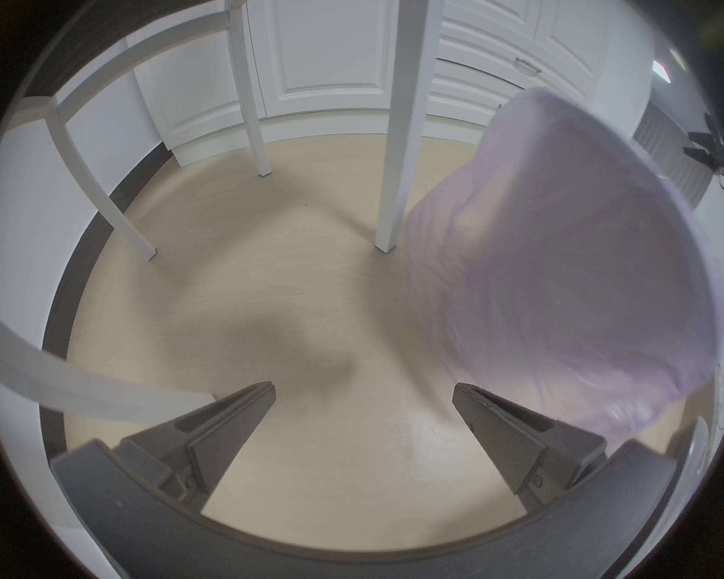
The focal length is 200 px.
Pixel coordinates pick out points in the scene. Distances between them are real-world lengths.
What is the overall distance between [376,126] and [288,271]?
58.4 cm

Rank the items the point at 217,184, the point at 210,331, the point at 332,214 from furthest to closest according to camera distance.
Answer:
1. the point at 217,184
2. the point at 332,214
3. the point at 210,331

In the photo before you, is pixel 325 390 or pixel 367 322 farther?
pixel 367 322

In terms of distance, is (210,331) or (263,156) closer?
(210,331)

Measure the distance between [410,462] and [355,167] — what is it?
1.813 feet

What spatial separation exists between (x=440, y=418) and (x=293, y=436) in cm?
16.7

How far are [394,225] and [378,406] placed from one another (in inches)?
8.73

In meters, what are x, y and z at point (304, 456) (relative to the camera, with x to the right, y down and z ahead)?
(-0.063, 0.182, 0.169)

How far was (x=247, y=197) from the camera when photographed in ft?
1.206

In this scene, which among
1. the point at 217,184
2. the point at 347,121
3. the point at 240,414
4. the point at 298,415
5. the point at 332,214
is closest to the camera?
the point at 240,414

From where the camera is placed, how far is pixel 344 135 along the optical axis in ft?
1.747

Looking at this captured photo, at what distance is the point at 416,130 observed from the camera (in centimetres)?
14.2

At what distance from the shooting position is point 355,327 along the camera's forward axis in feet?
0.783

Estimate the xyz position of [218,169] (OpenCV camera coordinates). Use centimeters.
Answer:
(-43.3, -36.8, 44.9)

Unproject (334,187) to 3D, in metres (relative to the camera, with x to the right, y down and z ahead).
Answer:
(-0.058, -0.214, 0.378)

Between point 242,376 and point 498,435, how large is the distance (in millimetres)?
256

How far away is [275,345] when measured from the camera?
225 mm

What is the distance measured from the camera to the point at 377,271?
27.9 cm

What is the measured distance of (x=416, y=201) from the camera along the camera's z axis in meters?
0.363

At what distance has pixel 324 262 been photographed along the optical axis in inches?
11.18

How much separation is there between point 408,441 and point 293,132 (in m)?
0.801

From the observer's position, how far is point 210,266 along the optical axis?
0.279 metres

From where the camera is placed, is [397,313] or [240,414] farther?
[397,313]
